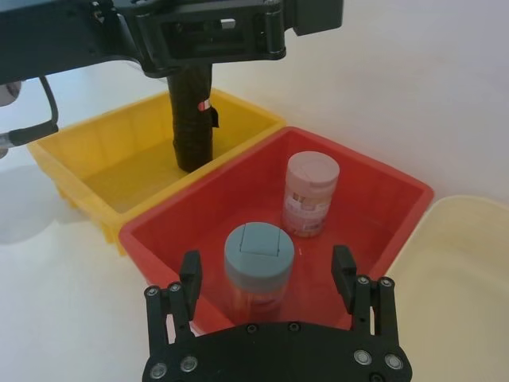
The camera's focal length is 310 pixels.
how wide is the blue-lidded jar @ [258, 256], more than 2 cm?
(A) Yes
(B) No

A

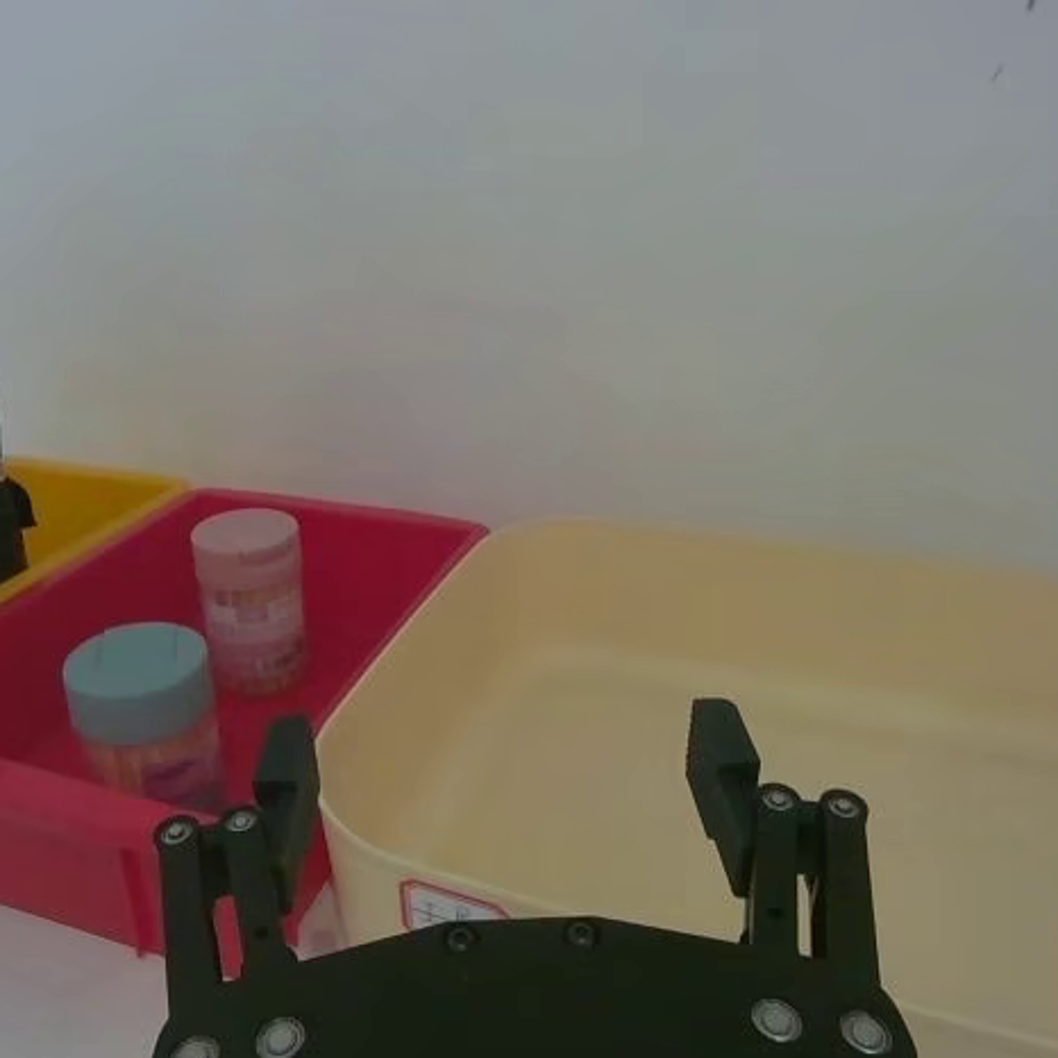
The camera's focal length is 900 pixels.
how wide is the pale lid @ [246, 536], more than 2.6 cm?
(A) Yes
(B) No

A

